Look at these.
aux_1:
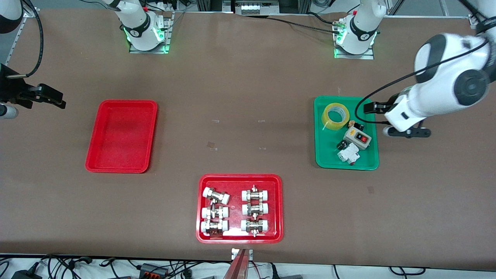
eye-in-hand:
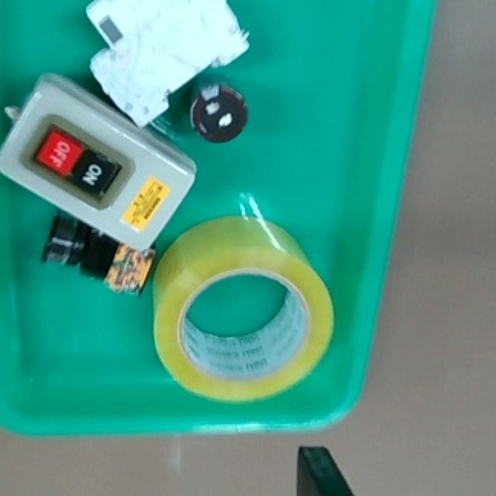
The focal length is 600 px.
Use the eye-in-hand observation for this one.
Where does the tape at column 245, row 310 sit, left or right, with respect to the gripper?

Right for the tape at column 245, row 310.

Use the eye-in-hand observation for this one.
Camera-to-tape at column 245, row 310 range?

About 41.4 cm from the camera.

